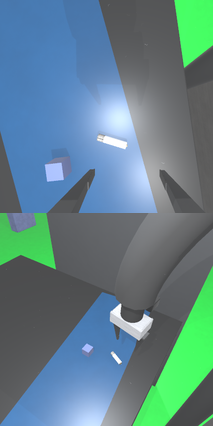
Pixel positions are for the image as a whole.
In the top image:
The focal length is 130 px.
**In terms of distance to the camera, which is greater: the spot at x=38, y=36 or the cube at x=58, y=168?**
The spot at x=38, y=36.

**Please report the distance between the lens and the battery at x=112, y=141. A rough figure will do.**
Roughly 19 centimeters.

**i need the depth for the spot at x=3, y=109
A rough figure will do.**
Roughly 23 centimeters.

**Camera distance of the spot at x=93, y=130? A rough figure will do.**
Roughly 20 centimeters.

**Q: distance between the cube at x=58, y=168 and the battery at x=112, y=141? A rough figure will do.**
Roughly 8 centimeters.

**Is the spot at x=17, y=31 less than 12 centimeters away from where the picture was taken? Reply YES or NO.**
NO.

